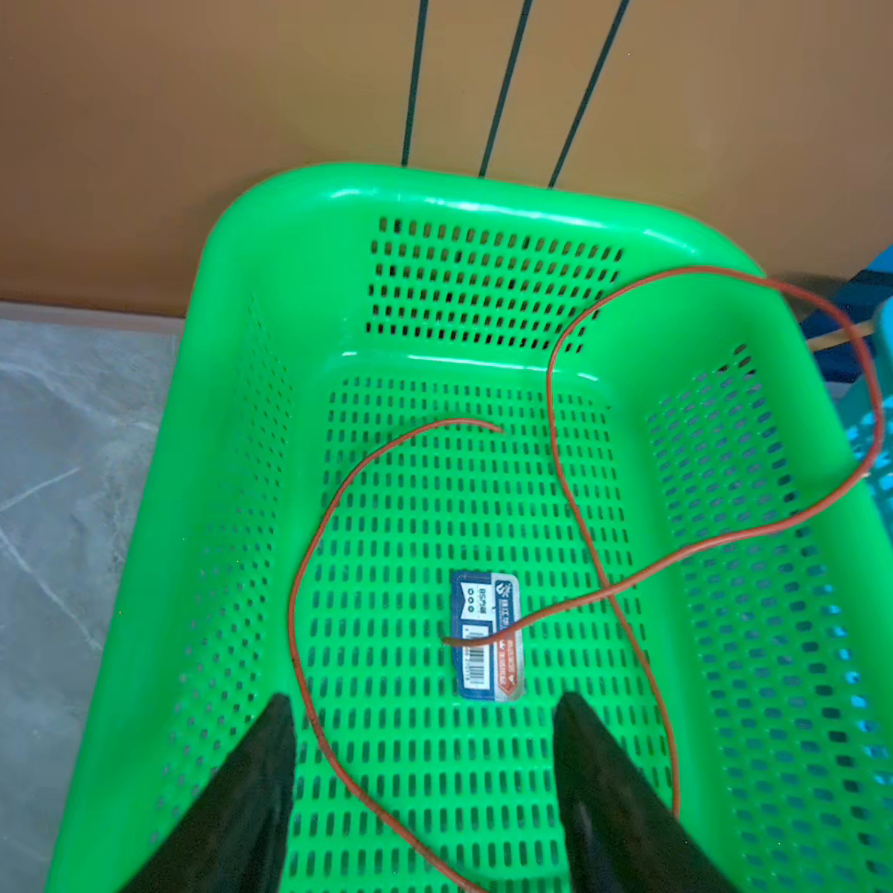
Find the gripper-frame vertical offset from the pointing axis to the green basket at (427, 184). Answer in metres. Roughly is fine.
0.08 m up

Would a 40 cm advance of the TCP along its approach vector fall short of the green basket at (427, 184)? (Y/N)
N

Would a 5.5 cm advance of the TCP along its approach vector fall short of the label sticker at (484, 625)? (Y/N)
Y

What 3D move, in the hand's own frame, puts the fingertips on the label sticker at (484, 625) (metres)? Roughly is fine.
0.03 m right, 0.10 m down, 0.12 m forward

